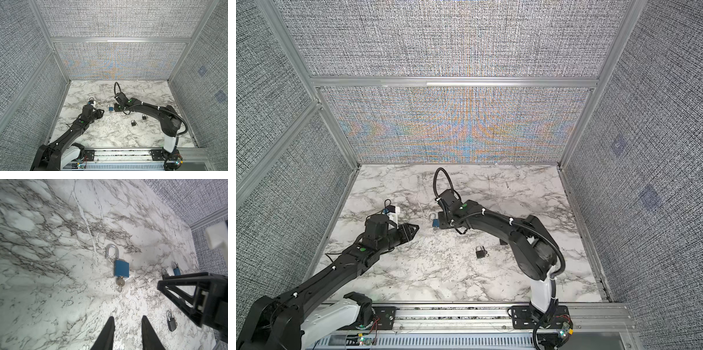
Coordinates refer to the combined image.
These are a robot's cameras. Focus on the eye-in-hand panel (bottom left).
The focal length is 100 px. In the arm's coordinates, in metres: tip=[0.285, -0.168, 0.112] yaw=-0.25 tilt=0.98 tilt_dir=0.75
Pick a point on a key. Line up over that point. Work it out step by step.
Key: pixel (121, 281)
Where the gripper would land: (89, 312)
Offset right in the picture ≈ 0.065 m
Offset up in the picture ≈ 0.057 m
Picture right, in the arm's axes = (cos(yaw), sin(yaw)) = (cos(-0.25), sin(-0.25)) = (0.969, -0.247)
Picture up, in the arm's axes = (-sin(yaw), cos(yaw)) = (0.247, 0.969)
Move = offset right × picture right + offset up × picture up = 0.065 × (0.969, -0.247) + 0.057 × (0.247, 0.969) = (0.077, 0.039) m
Goal = tip + move = (0.285, -0.168) + (0.077, 0.039) = (0.362, -0.129) m
Length of the move = √(0.077² + 0.039²) = 0.086 m
Lined up before the move (within 0.02 m)? 0.086 ≥ 0.02, so no
